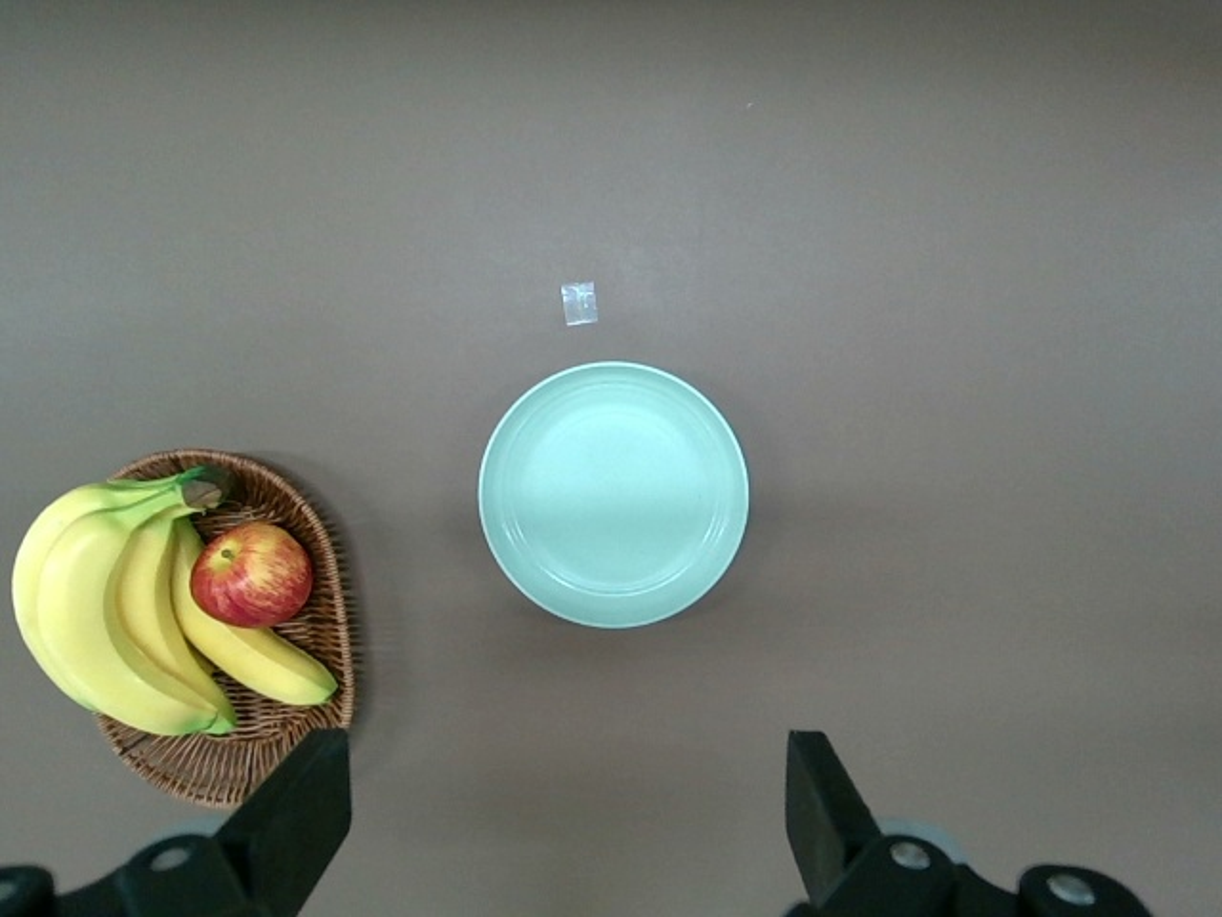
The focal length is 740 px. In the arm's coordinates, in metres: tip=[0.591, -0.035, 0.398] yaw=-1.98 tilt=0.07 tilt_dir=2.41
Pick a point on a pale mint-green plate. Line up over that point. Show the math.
Pale mint-green plate: pixel (613, 472)
Spot straight below the gripper: (615, 467)
Error right in the image ≈ -0.002 m
Error up in the image ≈ -0.004 m
Image right, in the arm's axes = (cos(yaw), sin(yaw)) = (cos(-1.98), sin(-1.98)) = (-0.398, -0.917)
Image up, in the arm's axes = (-sin(yaw), cos(yaw)) = (0.917, -0.398)
Move = error right × image right + error up × image up = -0.002 × (-0.398, -0.917) + (-0.004) × (0.917, -0.398) = (-0.003, 0.003) m
New position = tip + move = (0.591, -0.035) + (-0.003, 0.003) = (0.588, -0.032) m
Length of the move = √((-0.003)² + 0.003²) = 0.004 m
Lined up before the move (within 0.02 m)? 0.004 < 0.02, so yes
